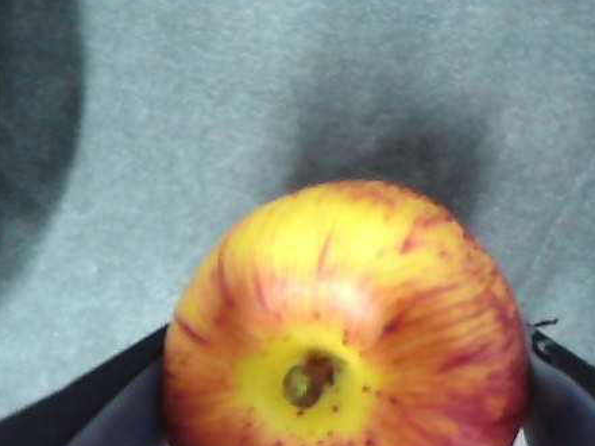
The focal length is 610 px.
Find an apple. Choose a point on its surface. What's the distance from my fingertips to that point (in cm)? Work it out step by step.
Where the fingertips would meet: at (350, 338), depth ≈ 13.4 cm
Apple: at (344, 355), depth ≈ 9.8 cm
Forward = object depth - fingertip depth = 9.8 - 13.4 = -3.6 cm
Right of the fingertips ≈ -0.1 cm
Down from the fingertips ≈ -0.4 cm
Straight-line distance = √(forward² + right² + down²) = √((-3.6)² + (-0.1)² + (-0.4)²) = 3.6 cm
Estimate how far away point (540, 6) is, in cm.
15.7
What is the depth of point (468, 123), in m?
0.16
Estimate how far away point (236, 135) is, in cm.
16.4
